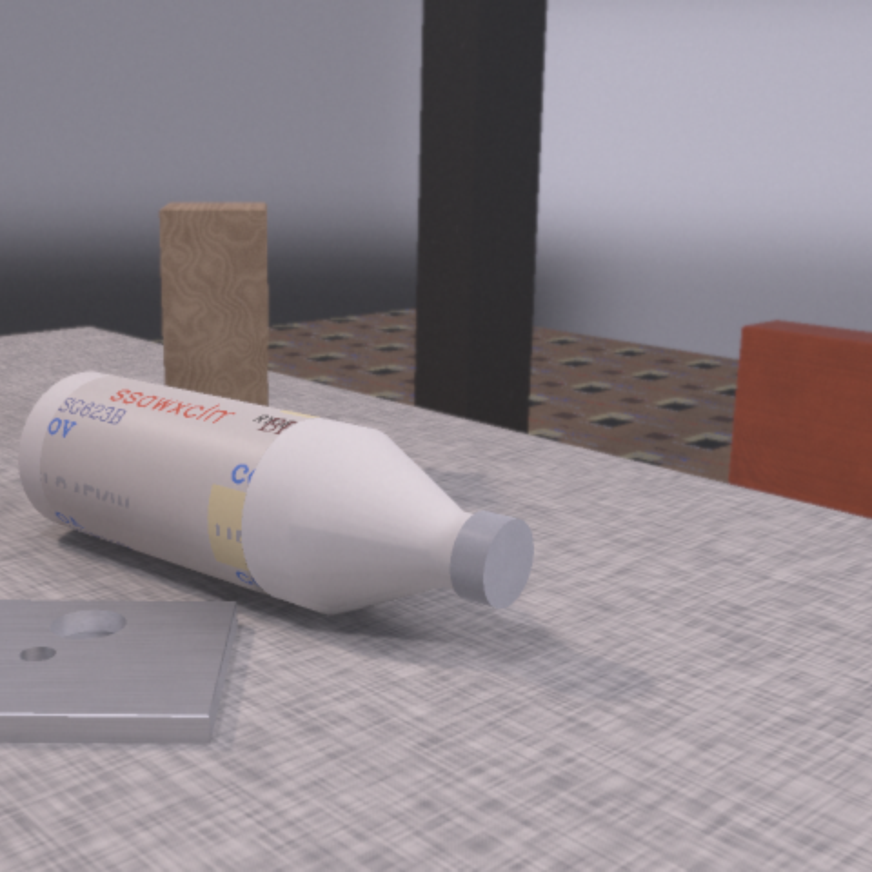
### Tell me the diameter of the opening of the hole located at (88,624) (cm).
2.5

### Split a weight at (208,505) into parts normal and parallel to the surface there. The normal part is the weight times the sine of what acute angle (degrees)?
10

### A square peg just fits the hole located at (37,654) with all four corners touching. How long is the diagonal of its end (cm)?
1.1

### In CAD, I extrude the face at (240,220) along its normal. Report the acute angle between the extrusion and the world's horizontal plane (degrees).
1

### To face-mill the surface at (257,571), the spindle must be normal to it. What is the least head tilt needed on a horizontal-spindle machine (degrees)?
26

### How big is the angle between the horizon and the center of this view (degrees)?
14

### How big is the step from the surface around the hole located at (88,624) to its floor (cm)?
0.8

